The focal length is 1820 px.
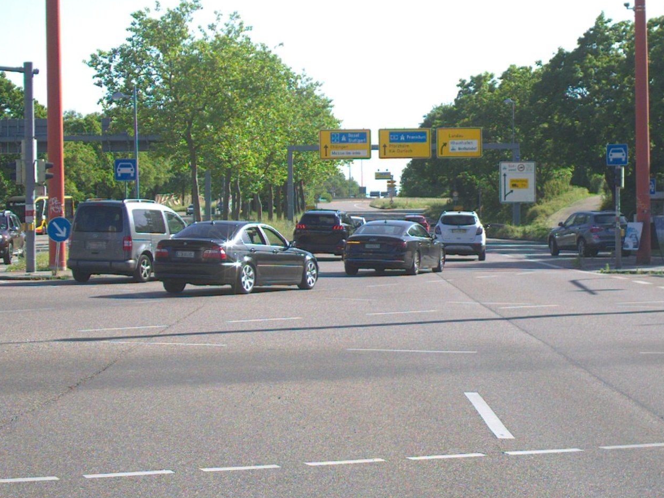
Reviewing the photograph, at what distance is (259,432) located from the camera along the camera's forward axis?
1294 centimetres

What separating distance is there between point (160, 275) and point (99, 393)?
18.4 m

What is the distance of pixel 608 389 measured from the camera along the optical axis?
16.1 metres

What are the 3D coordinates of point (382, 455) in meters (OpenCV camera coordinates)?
(0.33, 1.33, 11.83)

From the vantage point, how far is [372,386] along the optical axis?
16235 millimetres

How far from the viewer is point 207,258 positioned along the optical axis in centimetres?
3321

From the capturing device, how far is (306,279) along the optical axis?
36.1m

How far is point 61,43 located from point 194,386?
32908mm

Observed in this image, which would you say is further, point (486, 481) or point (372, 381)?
point (372, 381)

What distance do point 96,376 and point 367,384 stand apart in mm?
2633

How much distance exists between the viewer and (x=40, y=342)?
2128cm

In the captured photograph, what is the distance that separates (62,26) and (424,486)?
3877 centimetres

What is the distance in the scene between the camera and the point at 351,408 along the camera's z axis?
14.4 m

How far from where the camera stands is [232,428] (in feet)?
42.8

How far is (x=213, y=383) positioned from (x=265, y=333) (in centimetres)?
655

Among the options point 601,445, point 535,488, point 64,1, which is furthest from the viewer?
point 64,1

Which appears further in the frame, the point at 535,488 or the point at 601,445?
the point at 601,445

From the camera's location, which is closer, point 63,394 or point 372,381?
point 63,394

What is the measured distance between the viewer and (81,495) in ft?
33.4

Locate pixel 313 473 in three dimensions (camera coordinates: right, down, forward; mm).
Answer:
(-110, 1354, 11022)

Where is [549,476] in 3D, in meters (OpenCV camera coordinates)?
(1.30, 1.35, 10.90)

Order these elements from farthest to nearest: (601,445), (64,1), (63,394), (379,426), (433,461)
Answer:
(64,1) > (63,394) > (379,426) > (601,445) > (433,461)

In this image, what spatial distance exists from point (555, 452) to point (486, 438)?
0.80 meters
